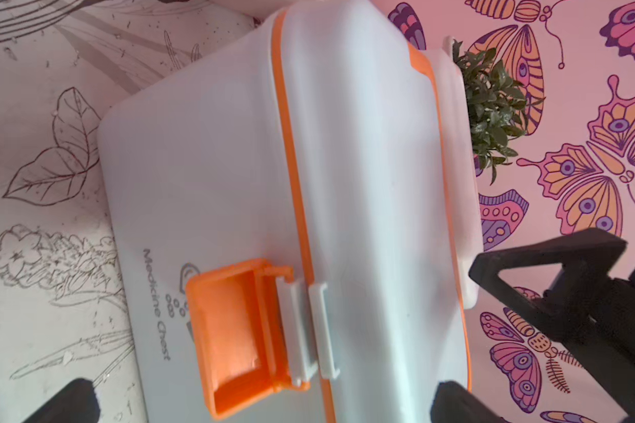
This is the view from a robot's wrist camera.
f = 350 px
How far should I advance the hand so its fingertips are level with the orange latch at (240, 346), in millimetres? Approximately 25 millimetres.
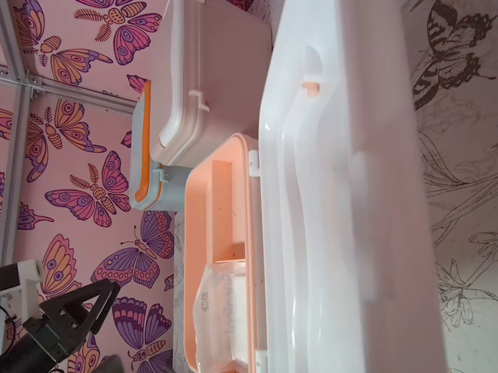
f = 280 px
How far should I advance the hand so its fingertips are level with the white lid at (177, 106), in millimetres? Approximately 299 millimetres.
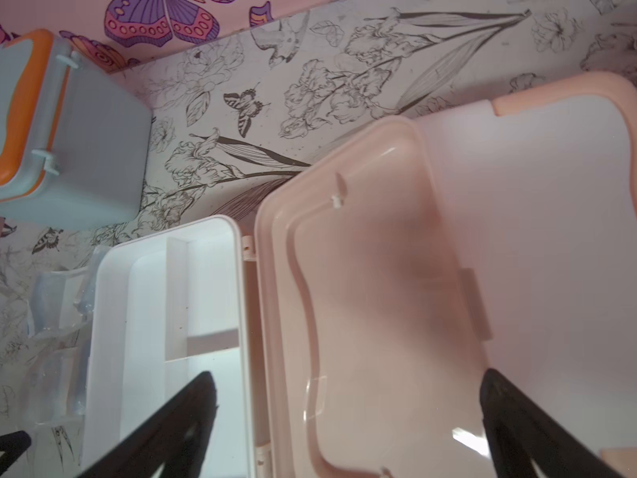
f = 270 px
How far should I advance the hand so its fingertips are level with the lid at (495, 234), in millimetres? Approximately 81 millimetres.
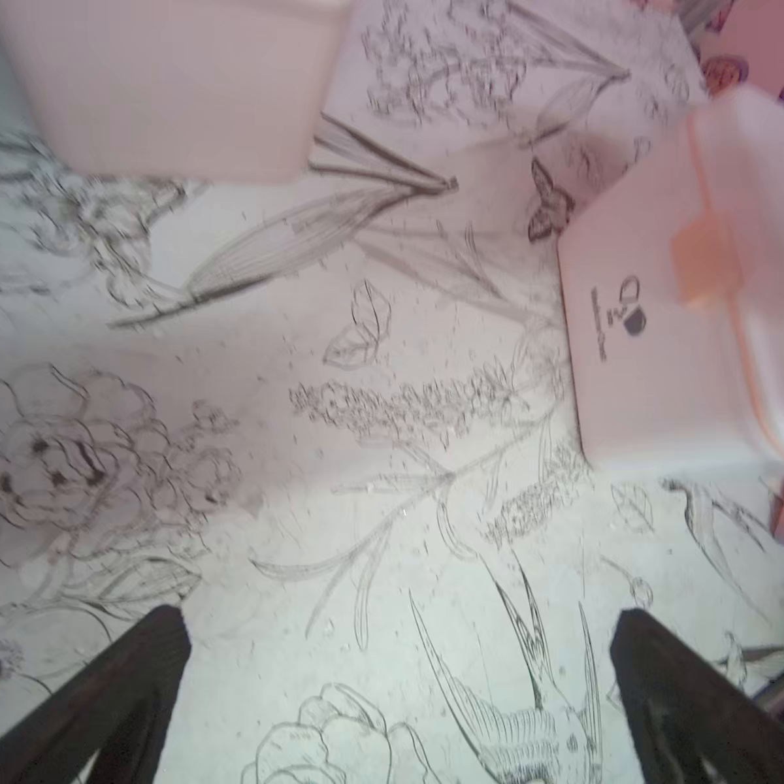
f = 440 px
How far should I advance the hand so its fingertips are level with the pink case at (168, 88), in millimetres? Approximately 186 millimetres.
